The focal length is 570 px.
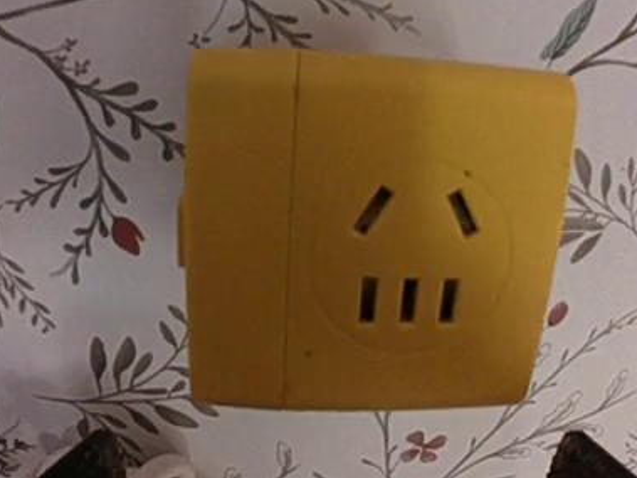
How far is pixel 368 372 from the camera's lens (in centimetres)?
9.1

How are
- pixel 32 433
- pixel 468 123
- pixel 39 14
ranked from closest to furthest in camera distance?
pixel 468 123, pixel 39 14, pixel 32 433

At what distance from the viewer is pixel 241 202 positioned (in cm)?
8.1

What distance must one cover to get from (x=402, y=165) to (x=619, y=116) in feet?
0.31

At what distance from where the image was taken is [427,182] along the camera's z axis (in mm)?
82

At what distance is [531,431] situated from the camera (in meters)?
0.17

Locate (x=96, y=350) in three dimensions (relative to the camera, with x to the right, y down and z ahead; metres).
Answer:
(-0.063, 0.033, 0.154)

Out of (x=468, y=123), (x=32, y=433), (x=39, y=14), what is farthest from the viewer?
(x=32, y=433)

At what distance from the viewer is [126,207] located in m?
0.14

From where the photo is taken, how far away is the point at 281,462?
0.553 ft

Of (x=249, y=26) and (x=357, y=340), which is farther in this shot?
(x=249, y=26)

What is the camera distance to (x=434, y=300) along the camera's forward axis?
3.45 inches

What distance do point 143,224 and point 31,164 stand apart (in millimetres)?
34

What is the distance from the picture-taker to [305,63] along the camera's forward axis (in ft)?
0.25

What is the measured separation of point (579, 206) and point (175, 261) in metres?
0.11

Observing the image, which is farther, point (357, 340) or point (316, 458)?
point (316, 458)

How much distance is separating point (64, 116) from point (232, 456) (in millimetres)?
109

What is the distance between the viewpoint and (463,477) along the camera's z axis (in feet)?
0.57

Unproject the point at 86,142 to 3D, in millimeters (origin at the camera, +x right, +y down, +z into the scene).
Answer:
(-59, -23, 135)

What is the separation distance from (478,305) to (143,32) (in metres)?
0.10

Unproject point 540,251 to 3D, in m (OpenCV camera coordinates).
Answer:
(0.035, 0.002, 0.086)

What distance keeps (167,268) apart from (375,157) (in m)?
0.08

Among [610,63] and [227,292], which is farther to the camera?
[610,63]
